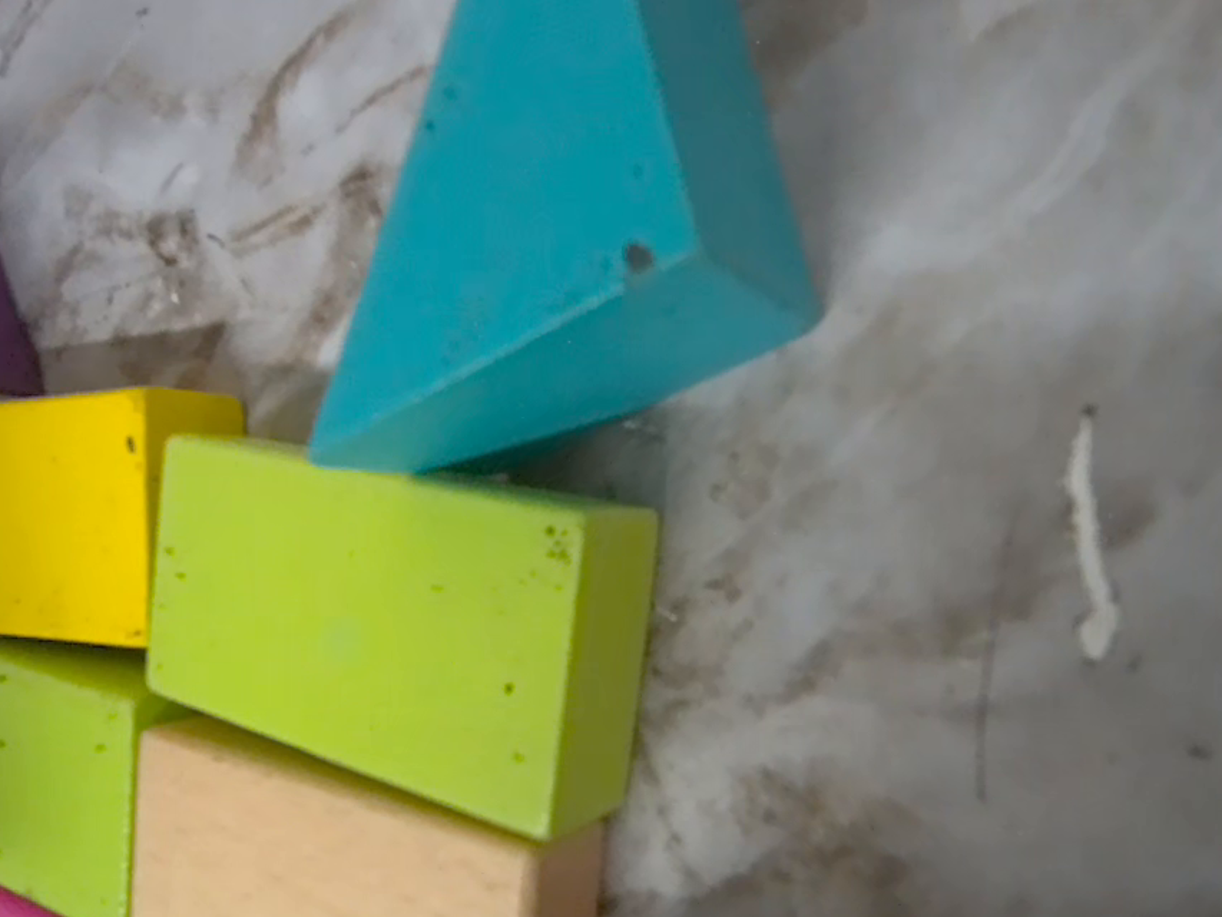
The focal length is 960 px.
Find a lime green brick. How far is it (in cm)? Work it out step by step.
Pixel: (404, 621)
Opposite edges: (369, 775), (422, 477)
Size in the image = √((422 - 369)² + (775 - 477)²) = 303 px
True size ≈ 2.9 cm
Depth = focal length · true size / size in the image = 960 · 2.9 / 303 = 9.2 cm
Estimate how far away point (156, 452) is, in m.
0.117
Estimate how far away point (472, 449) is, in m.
0.095
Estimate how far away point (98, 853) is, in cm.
12.2
